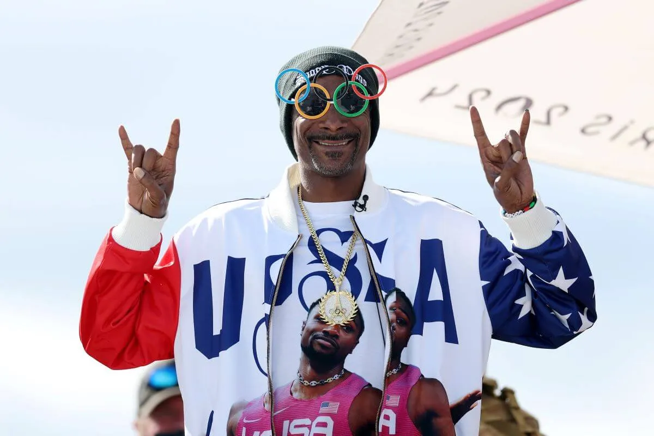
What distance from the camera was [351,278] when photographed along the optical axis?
337 inches

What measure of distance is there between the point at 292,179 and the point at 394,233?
0.66m

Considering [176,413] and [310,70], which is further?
[176,413]

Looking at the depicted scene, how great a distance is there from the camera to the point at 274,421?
26.7 feet

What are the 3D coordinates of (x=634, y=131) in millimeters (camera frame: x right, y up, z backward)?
(1975, 556, -13070)

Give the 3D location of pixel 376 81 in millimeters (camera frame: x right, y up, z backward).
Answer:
(222, 608, -9047)

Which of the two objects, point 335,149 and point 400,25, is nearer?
point 335,149

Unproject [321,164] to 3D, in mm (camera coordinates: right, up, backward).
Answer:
(-22, 229, -8672)

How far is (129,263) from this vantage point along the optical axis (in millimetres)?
8047

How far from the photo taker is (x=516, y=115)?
1369cm

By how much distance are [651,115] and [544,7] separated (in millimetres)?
1735

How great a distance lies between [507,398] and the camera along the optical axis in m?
11.0

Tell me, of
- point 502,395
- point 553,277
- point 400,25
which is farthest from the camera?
point 400,25

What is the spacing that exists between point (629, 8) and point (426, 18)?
69.3 inches

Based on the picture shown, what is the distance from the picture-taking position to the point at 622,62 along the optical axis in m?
14.1

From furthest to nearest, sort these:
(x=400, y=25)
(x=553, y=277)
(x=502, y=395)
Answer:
(x=400, y=25) > (x=502, y=395) > (x=553, y=277)

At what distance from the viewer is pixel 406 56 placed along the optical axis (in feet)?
48.0

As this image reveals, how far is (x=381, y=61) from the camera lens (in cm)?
1475

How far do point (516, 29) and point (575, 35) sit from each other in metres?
0.44

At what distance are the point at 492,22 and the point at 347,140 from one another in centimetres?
641

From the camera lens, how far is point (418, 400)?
8266 mm

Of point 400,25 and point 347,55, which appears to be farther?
point 400,25

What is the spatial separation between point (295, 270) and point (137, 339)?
721 mm
